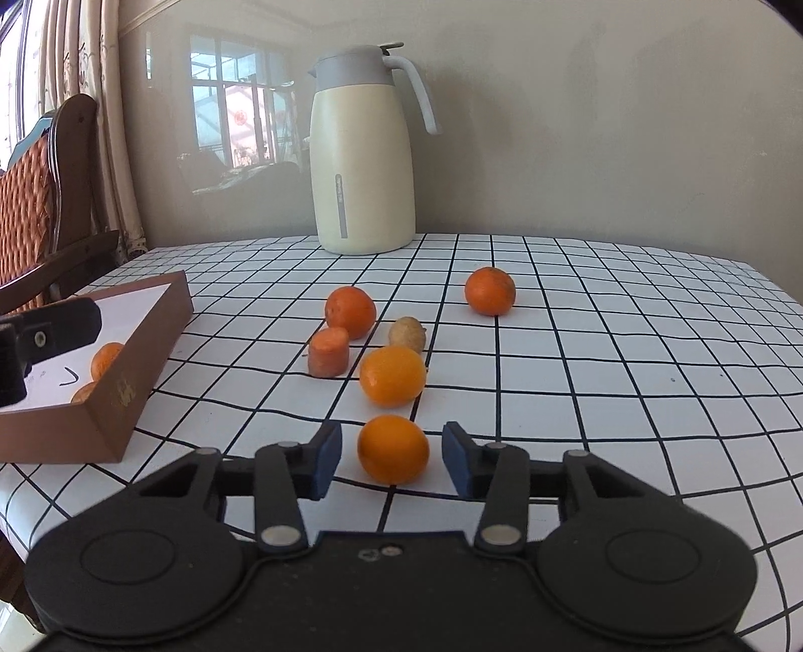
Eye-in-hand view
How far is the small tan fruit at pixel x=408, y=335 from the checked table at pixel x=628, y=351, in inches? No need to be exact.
Around 6 in, point to point.
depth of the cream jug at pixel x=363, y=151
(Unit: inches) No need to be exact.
About 15 in from the camera.
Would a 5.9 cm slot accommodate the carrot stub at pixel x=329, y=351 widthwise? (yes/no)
Yes.
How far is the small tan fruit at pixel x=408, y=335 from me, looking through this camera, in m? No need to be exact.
Around 0.24 m.
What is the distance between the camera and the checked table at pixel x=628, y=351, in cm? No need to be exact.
The checked table at pixel x=628, y=351 sits about 24 cm away.
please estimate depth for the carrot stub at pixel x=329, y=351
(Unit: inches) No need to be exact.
Around 9 in.
